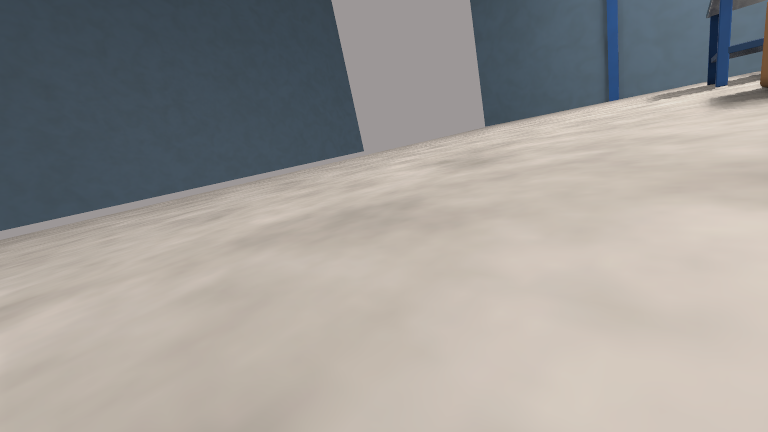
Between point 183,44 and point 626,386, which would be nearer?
point 626,386

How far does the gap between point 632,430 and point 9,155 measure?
10127mm

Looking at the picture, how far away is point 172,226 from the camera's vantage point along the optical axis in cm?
82.4

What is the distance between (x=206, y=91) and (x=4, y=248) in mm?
9075

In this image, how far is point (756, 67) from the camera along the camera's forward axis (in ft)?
16.108

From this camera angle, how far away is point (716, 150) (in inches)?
15.64

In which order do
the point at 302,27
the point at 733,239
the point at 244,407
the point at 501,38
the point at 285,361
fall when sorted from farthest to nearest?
the point at 302,27
the point at 501,38
the point at 733,239
the point at 285,361
the point at 244,407

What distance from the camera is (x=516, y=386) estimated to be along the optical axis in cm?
11.3

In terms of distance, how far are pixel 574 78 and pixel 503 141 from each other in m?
6.986

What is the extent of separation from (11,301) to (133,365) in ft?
1.313

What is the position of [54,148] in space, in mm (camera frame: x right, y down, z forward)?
(-7425, -1521, 6652)

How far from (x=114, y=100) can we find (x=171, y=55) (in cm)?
193.1

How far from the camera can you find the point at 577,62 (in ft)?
21.295

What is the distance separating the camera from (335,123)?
11.962 meters

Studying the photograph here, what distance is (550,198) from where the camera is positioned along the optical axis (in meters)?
0.341

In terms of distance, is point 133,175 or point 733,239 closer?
point 733,239

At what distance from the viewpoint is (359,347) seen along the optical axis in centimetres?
15.4

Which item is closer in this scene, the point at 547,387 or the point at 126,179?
the point at 547,387

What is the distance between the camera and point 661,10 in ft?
17.814

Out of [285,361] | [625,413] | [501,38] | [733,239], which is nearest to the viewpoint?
[625,413]

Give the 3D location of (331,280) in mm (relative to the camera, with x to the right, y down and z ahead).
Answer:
(-43, 53, 244)

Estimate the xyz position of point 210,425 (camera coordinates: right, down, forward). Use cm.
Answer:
(-7.3, 8.8, 12.5)

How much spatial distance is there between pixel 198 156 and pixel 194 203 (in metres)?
8.407
